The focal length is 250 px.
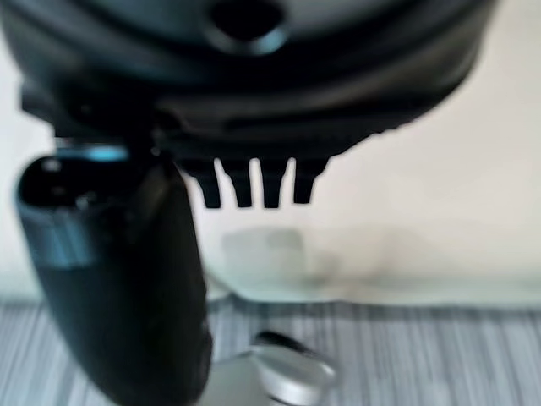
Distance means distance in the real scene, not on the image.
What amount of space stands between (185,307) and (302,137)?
0.199 ft

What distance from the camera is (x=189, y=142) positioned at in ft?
0.21

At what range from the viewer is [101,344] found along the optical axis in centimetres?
6.4

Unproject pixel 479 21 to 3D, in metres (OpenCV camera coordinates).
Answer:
(0.055, -0.050, 0.066)

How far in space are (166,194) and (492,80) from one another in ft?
1.01

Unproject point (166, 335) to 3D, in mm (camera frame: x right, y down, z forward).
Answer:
(-30, 36, 75)

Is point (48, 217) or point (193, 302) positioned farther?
point (193, 302)

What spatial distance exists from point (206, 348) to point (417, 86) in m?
0.10

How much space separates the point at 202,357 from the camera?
3.58 inches

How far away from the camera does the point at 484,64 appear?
233mm

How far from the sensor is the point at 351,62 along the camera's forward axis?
50 millimetres

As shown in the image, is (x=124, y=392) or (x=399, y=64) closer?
(x=399, y=64)

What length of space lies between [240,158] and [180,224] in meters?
0.03

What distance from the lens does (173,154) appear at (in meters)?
0.07

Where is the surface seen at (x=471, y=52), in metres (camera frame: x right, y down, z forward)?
(0.051, -0.041, 0.064)

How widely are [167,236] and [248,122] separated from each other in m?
0.04

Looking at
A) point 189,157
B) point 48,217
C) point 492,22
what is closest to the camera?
point 48,217

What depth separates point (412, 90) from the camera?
0.194 feet

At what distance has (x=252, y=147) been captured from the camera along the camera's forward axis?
6.9cm

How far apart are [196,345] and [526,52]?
36.6cm

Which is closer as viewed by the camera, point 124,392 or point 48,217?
point 48,217

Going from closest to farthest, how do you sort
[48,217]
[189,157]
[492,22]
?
[48,217] → [189,157] → [492,22]

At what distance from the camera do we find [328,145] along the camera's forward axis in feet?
0.24
